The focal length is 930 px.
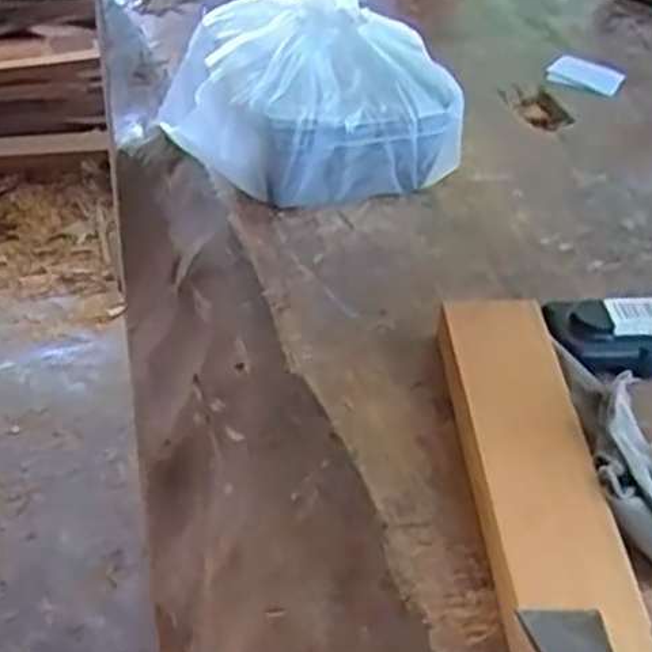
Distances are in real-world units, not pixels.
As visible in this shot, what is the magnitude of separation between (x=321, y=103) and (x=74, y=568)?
0.842m

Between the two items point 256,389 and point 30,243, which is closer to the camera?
point 256,389

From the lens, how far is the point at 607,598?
1.337 ft

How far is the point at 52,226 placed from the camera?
1.716 m

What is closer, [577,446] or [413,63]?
[577,446]

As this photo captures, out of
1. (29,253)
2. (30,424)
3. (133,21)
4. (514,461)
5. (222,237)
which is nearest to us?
(514,461)

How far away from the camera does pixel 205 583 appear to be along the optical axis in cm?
54.2

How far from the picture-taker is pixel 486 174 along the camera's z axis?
66.6cm

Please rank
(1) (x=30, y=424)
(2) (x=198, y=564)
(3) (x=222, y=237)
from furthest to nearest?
(1) (x=30, y=424) > (3) (x=222, y=237) > (2) (x=198, y=564)

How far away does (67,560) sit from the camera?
3.961ft

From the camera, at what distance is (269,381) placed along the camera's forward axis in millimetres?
547

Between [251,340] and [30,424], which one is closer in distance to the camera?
[251,340]

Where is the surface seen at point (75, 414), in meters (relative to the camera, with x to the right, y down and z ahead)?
(-0.381, 0.135, 1.385)

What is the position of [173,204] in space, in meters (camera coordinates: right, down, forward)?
(-0.114, -0.090, 0.685)

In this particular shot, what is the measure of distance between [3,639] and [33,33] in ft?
3.852

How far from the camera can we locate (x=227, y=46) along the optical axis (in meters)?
0.589

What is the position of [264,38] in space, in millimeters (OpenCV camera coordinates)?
(-39, -178, 582)

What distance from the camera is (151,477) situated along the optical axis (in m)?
0.624

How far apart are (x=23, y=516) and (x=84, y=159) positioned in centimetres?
76.9

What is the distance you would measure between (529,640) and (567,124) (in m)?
0.451

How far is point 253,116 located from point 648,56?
1.303 feet

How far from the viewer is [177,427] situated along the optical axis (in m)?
0.612

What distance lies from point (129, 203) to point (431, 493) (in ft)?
1.230
